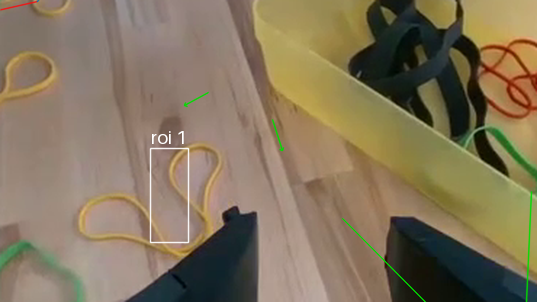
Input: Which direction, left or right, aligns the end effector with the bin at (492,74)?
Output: right
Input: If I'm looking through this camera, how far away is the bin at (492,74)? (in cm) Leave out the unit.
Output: 35.3
